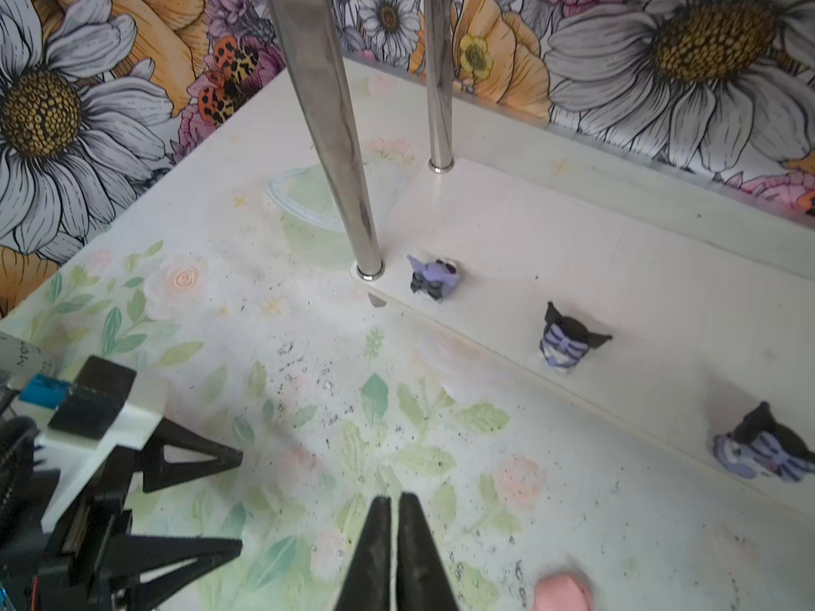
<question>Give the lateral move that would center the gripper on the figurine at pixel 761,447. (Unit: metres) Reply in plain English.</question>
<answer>The lateral move that lines the hand up with the figurine at pixel 761,447 is 0.241 m to the right.</answer>
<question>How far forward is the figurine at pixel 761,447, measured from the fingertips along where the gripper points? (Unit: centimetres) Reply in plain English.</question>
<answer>Along where the gripper points, the separation between its tips and the figurine at pixel 761,447 is 10.6 cm.</answer>
